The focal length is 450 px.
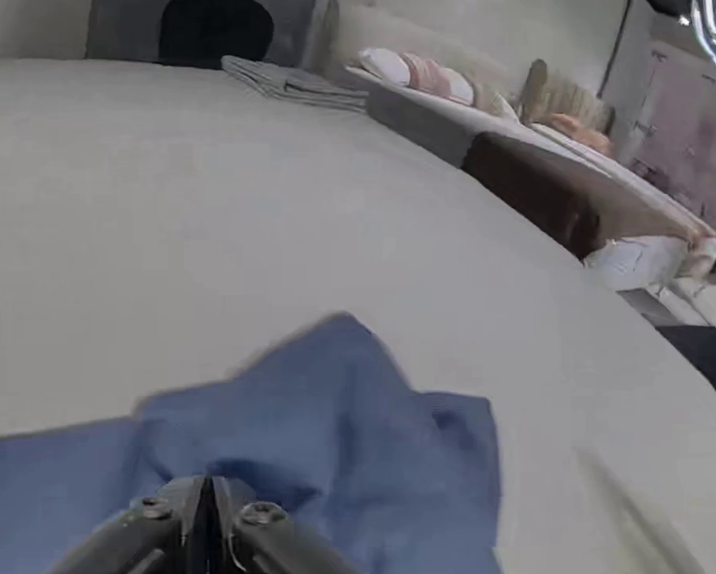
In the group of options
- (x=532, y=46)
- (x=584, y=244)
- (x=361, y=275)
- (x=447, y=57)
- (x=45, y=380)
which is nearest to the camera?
(x=45, y=380)

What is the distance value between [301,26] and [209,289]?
3000 millimetres

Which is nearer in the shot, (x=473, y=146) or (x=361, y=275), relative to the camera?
(x=361, y=275)

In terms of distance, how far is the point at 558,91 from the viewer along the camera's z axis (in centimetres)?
427.3

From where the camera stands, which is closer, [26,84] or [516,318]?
[516,318]

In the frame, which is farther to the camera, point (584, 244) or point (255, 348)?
point (584, 244)

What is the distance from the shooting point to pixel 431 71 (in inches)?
110.81

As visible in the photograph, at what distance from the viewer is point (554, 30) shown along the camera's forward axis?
3.905 meters

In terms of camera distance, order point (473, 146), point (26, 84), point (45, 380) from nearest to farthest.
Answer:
1. point (45, 380)
2. point (26, 84)
3. point (473, 146)

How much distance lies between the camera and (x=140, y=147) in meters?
0.475

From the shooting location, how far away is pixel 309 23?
8.974 feet

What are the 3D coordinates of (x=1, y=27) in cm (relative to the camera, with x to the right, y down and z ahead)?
(-183.4, -150.7, 163.4)

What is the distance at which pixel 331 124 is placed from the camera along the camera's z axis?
0.886 meters

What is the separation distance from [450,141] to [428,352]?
1912 mm

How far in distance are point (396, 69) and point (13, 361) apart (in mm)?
2875

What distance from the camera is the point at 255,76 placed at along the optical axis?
102.5cm

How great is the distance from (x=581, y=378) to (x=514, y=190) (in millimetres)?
1519

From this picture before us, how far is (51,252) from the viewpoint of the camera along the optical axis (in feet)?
0.864

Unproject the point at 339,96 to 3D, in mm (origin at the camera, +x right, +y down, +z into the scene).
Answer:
(-28, -479, 1082)

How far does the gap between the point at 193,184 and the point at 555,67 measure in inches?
194.15

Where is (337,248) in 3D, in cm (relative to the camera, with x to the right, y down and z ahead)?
(-1.8, -3.5, 41.8)

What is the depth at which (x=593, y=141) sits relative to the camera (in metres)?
4.520

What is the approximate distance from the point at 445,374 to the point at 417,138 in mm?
2093
